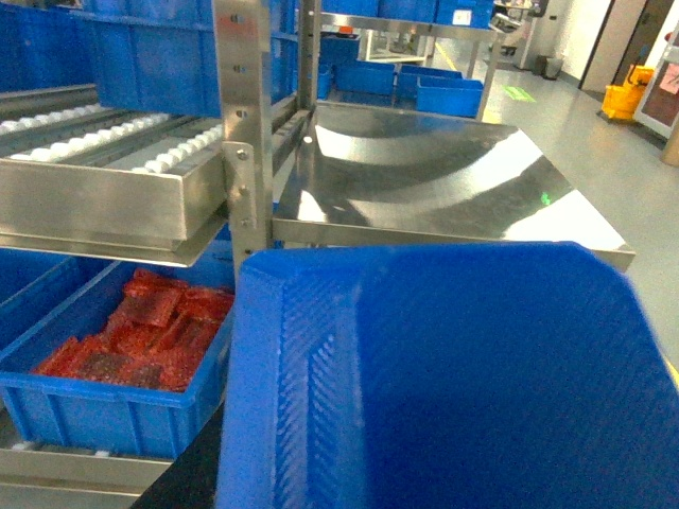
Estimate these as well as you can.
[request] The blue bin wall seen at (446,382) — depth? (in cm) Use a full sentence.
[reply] Measured from the camera, the blue bin wall seen at (446,382) is 6.2 centimeters away.
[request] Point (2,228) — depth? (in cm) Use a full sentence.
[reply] Measured from the camera, point (2,228) is 44.1 centimeters away.
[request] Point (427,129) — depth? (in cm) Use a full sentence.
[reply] Measured from the camera, point (427,129) is 105.1 centimeters away.
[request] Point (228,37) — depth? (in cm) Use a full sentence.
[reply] Measured from the camera, point (228,37) is 45.5 centimeters away.
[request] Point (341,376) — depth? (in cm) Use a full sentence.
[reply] Measured from the camera, point (341,376) is 5.9 centimeters away.
